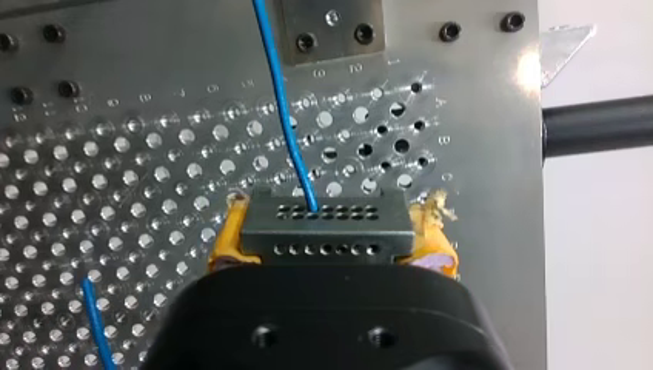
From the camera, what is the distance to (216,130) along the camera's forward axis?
0.264 m

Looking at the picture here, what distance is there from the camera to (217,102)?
0.851 ft

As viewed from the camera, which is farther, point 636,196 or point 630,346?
point 630,346

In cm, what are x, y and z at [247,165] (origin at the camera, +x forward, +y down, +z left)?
(26.7, -1.4, 4.5)

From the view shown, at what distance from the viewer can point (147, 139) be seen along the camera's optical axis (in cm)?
26.9

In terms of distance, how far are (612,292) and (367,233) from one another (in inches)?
10.31

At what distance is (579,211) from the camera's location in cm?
28.7

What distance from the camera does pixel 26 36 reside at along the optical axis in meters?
0.262

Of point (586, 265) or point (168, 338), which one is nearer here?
point (168, 338)

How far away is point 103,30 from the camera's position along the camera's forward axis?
25.7cm

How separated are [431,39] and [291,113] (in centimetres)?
8.3

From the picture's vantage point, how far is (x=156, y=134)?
26.8 centimetres

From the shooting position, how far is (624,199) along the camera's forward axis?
0.282 meters

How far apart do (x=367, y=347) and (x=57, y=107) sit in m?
0.268

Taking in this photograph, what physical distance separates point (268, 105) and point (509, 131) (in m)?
0.131

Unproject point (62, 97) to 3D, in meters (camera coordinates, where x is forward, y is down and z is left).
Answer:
(0.268, -0.053, 0.152)

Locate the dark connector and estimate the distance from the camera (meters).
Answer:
[324,227], 0.116 meters

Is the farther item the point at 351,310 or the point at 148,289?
the point at 148,289
